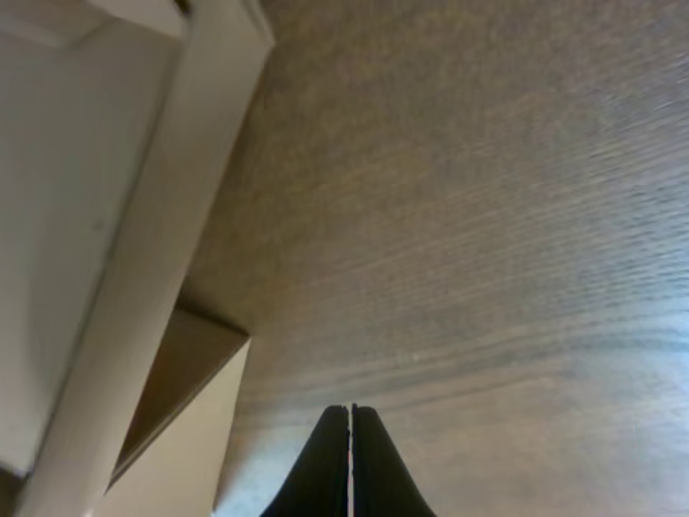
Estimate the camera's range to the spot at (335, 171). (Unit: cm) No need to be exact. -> about 18 centimetres
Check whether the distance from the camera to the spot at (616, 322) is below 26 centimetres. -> yes
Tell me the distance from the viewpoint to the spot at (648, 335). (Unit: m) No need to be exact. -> about 0.17 metres
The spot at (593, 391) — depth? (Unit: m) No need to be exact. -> about 0.18 metres
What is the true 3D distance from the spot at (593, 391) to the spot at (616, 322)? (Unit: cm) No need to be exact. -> about 3 centimetres
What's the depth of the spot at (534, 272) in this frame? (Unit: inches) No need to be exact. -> about 7 inches
